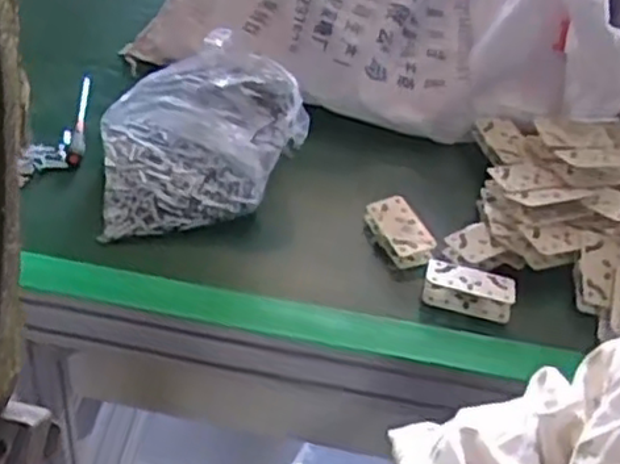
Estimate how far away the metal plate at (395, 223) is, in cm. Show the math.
Edge pixels: (383, 199), (427, 256)
True span ≈ 7.3 cm
Span in pixels = √((427 - 383)² + (256 - 199)²) = 72 px
Focal length ≈ 810 px
Depth = focal length × true span / span in pixels = 810 × 7.3 / 72 = 82.1 cm
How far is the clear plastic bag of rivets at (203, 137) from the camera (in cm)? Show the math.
Edge pixels: (213, 30), (213, 225)
True span ≈ 21.1 cm
Span in pixels = 225 - 30 = 195 px
Depth = focal length × true span / span in pixels = 810 × 21.1 / 195 = 87.6 cm
